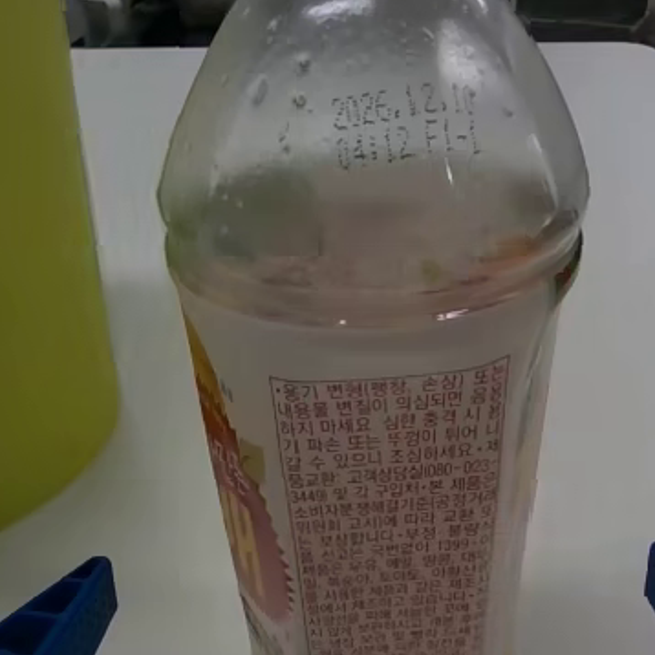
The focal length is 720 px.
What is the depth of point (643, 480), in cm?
26.1
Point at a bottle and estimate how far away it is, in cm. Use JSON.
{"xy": [374, 218], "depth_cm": 9.0}
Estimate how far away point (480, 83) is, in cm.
9.0
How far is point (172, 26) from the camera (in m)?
2.110
